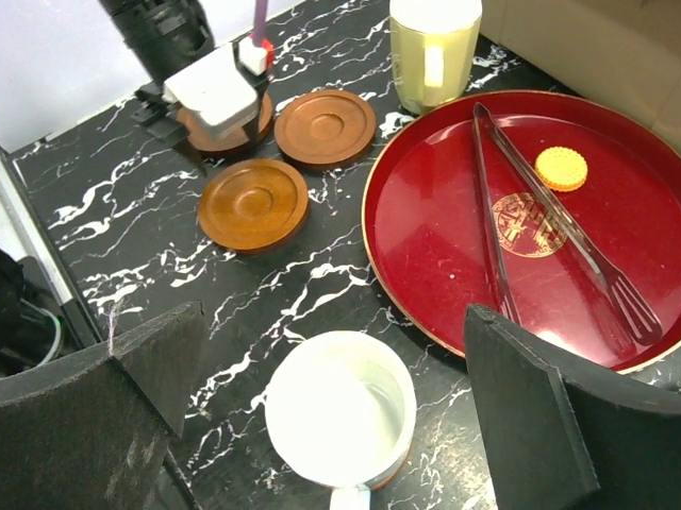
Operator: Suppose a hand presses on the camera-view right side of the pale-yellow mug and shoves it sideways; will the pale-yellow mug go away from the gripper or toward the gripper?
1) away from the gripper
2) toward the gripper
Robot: 2
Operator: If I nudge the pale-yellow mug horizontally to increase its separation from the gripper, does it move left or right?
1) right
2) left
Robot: 1
